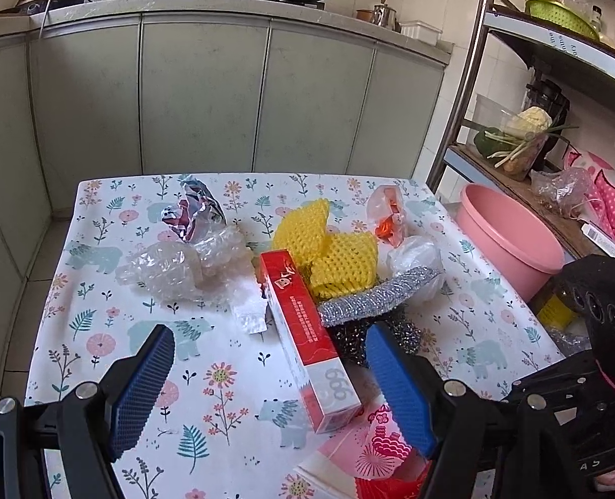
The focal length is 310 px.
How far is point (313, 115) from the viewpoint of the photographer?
105.5 cm

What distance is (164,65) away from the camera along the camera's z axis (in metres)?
0.75

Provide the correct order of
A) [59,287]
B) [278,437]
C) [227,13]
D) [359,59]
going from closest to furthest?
[278,437] < [59,287] < [227,13] < [359,59]

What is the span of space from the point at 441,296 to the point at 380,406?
0.16 meters

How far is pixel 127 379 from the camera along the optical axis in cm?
7.0

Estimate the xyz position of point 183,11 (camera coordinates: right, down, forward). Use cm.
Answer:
(-34.1, -70.5, 65.7)

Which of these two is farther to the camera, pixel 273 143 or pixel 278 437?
pixel 273 143

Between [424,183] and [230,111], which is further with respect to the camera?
[230,111]

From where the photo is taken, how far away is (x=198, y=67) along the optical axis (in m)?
0.80

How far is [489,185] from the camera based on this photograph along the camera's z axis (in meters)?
0.63

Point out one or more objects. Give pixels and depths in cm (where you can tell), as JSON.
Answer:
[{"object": "orange-tinted bag", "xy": [385, 218], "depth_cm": 34.3}, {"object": "red box", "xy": [310, 338], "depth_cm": 19.1}, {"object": "crumpled foil wrapper", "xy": [194, 208], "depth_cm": 26.5}, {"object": "metal shelf rack", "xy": [476, 57], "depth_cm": 58.0}, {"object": "pink basin", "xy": [511, 243]}]

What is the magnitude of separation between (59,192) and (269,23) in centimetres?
93.3

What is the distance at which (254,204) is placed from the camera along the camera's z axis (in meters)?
0.37

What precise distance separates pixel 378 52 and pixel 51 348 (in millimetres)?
1221

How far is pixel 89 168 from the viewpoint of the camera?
2.779 ft

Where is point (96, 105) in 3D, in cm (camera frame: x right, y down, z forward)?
(-64.7, -45.7, 72.8)

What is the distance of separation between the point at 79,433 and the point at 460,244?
1.457 ft

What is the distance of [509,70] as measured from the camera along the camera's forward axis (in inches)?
32.06
